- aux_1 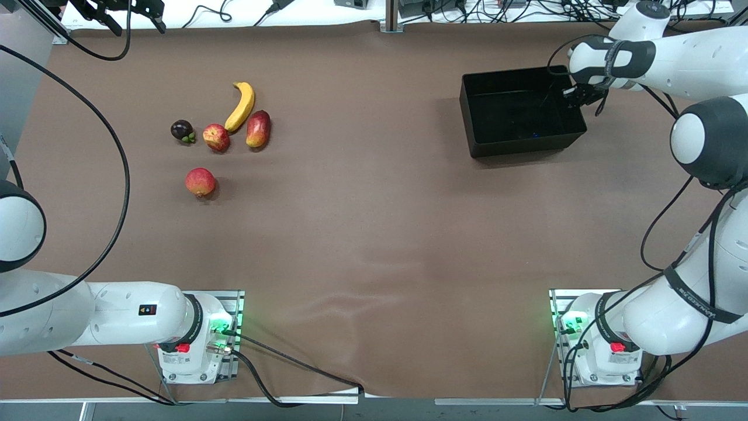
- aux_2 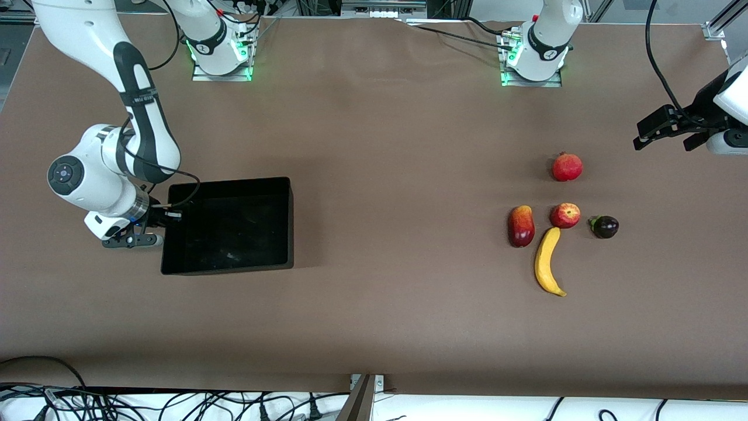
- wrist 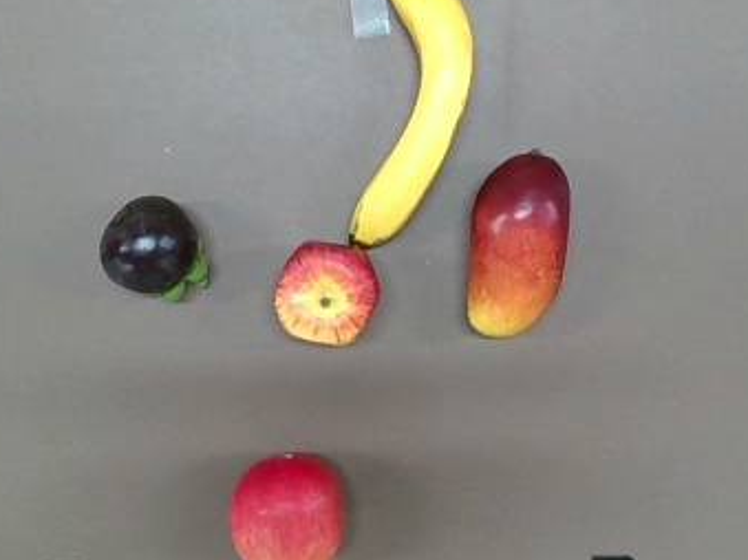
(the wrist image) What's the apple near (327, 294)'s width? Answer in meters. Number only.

0.06

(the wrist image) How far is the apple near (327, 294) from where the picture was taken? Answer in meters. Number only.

0.53

